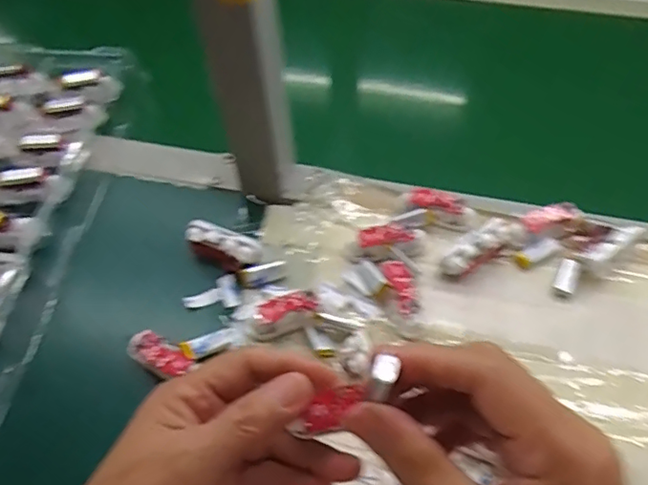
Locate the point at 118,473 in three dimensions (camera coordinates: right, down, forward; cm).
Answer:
(-8.5, 9.6, 22.8)

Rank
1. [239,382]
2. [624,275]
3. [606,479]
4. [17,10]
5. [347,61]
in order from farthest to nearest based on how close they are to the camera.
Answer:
[17,10] > [347,61] > [624,275] > [239,382] > [606,479]

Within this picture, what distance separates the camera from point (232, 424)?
23.1 cm

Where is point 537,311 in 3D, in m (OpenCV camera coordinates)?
(0.156, 0.051, 0.404)

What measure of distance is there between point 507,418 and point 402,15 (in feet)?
2.324

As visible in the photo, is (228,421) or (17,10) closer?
(228,421)

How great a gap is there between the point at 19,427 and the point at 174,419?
0.633ft

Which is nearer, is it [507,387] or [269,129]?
[507,387]

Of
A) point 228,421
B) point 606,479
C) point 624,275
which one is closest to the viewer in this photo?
point 606,479

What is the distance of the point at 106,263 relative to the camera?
453 millimetres

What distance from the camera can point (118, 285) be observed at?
448 mm

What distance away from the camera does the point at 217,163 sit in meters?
0.487

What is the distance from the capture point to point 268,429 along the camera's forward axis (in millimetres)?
234

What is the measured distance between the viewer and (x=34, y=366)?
1.289 feet

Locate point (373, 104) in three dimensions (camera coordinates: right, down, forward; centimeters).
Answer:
(7.9, -22.2, 88.8)

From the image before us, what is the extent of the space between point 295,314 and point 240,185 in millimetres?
140

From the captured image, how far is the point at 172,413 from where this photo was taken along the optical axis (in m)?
0.246

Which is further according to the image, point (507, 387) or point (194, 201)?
point (194, 201)

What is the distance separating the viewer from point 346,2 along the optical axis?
74.3 cm

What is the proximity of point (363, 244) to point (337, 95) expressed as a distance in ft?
1.648

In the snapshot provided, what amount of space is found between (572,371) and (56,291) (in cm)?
37.8

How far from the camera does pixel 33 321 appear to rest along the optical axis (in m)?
0.403

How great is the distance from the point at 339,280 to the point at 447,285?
0.081 m
